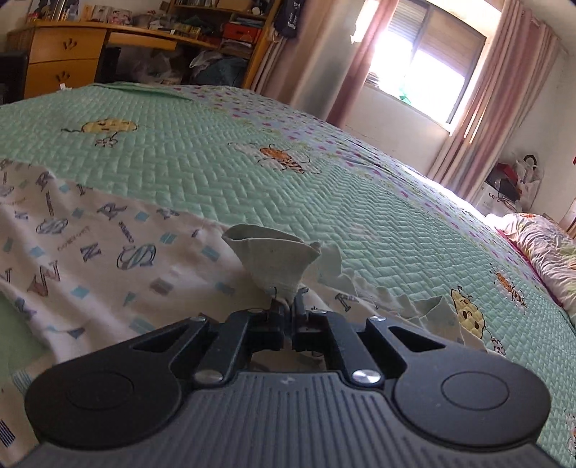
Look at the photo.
<question>Depth order question: does pixel [79, 100] come after pixel [196, 336] going away from the camera?</question>
<answer>Yes.</answer>
<question>How far does the camera sit from pixel [262, 68]?</question>
<answer>The distance between the lens and pixel [262, 68] is 1807 millimeters.</answer>
<question>how far away is pixel [335, 108] from the camera in this shot</question>
<answer>The range from the camera to pixel [335, 108] is 1956 millimeters.</answer>
<question>Of pixel [112, 180] and pixel [140, 313], which sits deeper in the scene?</question>
<answer>Given pixel [112, 180] and pixel [140, 313], the farther one from the lens is pixel [112, 180].</answer>
